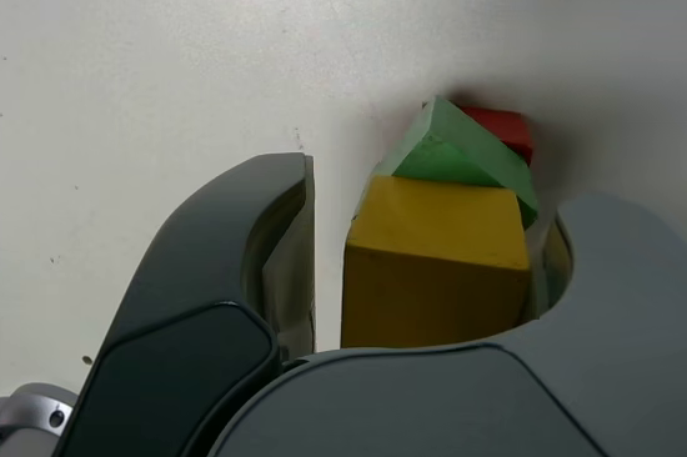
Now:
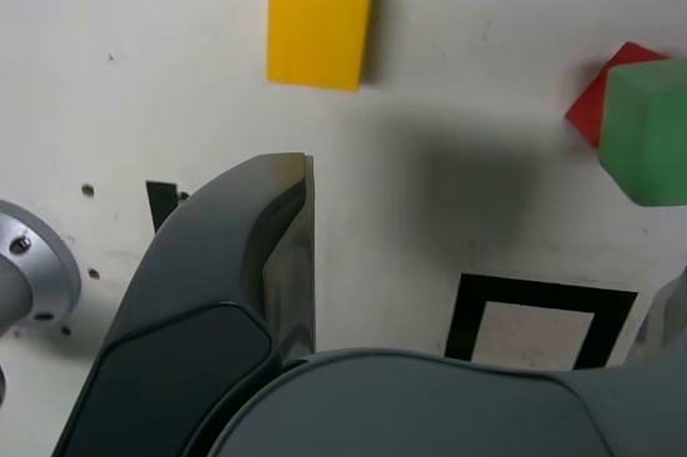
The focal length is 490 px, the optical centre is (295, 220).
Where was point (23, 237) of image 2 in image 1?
[57, 411]
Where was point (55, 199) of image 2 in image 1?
[71, 373]
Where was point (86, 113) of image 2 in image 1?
[58, 305]
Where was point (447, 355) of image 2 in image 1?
hidden
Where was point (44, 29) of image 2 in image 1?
[5, 256]
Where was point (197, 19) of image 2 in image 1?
[91, 216]
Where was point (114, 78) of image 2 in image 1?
[62, 275]
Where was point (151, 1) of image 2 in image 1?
[57, 214]
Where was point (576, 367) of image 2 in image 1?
hidden
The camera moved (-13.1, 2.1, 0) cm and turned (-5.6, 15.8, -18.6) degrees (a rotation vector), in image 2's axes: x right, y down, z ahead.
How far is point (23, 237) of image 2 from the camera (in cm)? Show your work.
Match in image 1: (57, 411)
Lens distortion: small
Corrected for the turn = (57, 411) rotated by (5.6, -15.8, 18.6) degrees = (-184, 268)
Shift in x = -184 - 23 = -207 px
Pixels from centre = -184 - 295 = -479 px
Depth = (focal length * move right - pixels from centre * move ahead) / shift = (490 * (-13.1) - (-479) * 0) / (-207) = (-6419 - 0) / (-207) = -6419 / (-207) = 31.0 cm
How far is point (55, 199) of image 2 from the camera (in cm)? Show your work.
Match in image 1: (71, 373)
Lens distortion: small
Corrected for the turn = (71, 373) rotated by (5.6, -15.8, 18.6) degrees = (-152, 231)
Shift in x = -152 - 55 = -207 px
Pixels from centre = -152 - 295 = -447 px
Depth = (focal length * move right - pixels from centre * move ahead) / shift = (490 * (-13.1) - (-447) * 0) / (-207) = (-6419 - 0) / (-207) = -6419 / (-207) = 31.0 cm
